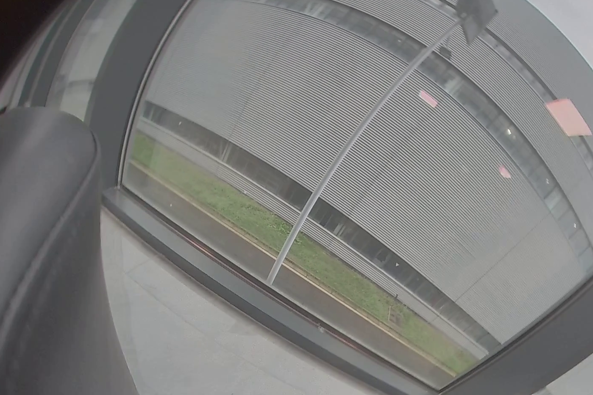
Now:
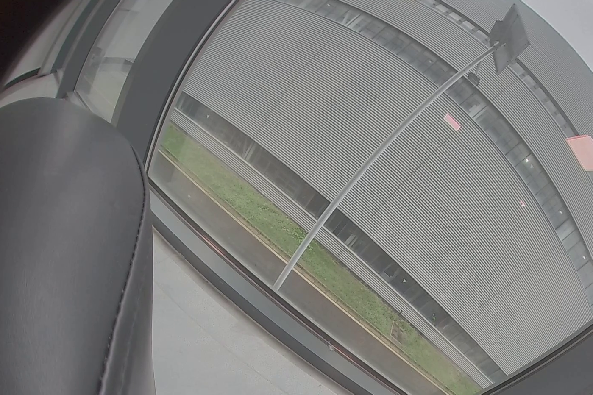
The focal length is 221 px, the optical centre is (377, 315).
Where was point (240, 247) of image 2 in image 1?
[230, 245]
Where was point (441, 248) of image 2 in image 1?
[428, 227]
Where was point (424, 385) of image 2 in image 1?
[424, 367]
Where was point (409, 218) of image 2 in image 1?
[392, 198]
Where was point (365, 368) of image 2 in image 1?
[364, 354]
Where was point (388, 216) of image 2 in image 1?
[371, 199]
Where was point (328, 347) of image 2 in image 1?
[325, 336]
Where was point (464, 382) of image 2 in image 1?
[465, 361]
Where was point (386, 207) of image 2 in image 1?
[369, 190]
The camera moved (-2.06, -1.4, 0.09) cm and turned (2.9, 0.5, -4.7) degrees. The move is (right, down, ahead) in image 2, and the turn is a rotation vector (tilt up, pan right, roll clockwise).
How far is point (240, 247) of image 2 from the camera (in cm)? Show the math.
In image 1: (230, 245)
Lens distortion: too large to triangulate
Estimated depth ~ 55.1 cm
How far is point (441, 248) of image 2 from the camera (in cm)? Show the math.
In image 1: (428, 227)
Lens distortion: small
With the camera's turn undone = (428, 227) rotated by (-2.9, -0.5, 4.7) degrees = (432, 244)
Parallax in x = 432 - 441 = -9 px, too small to triangulate
Estimated depth ~ 49.6 cm
